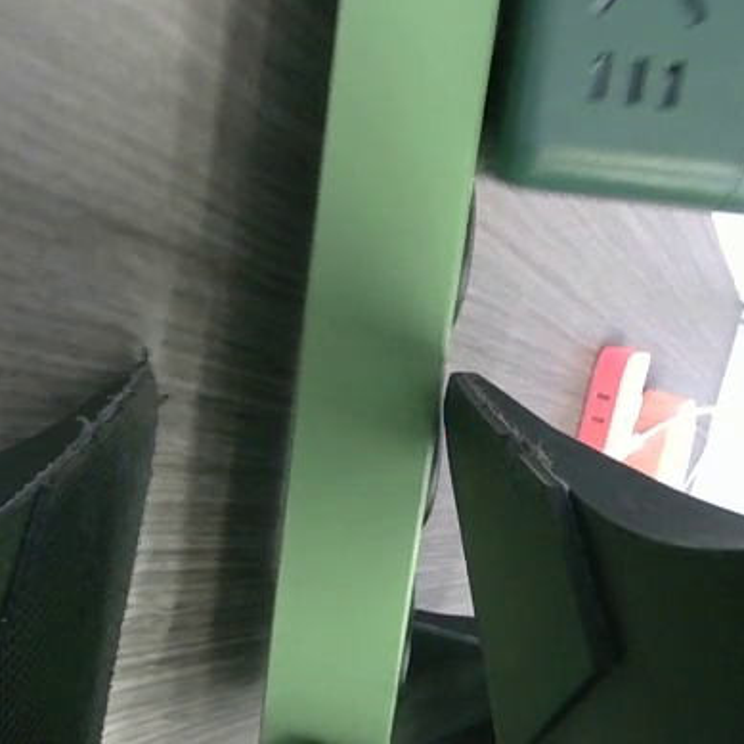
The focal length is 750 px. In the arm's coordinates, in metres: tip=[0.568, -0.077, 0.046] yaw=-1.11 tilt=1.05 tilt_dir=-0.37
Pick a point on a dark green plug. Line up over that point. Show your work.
Dark green plug: pixel (668, 41)
Spot straight below the gripper: (306, 380)
Error right in the image ≈ 0.033 m
Error up in the image ≈ 0.064 m
Image right, in the arm's axes = (cos(yaw), sin(yaw)) = (cos(-1.11), sin(-1.11)) = (0.445, -0.896)
Image up, in the arm's axes = (-sin(yaw), cos(yaw)) = (0.896, 0.445)
Move = error right × image right + error up × image up = 0.033 × (0.445, -0.896) + 0.064 × (0.896, 0.445) = (0.072, -0.001) m
New position = tip + move = (0.568, -0.077) + (0.072, -0.001) = (0.640, -0.078) m
Distance to move = √(0.072² + (-0.001)²) = 0.072 m
Lined up already (within 0.02 m)? 0.072 ≥ 0.02, so no
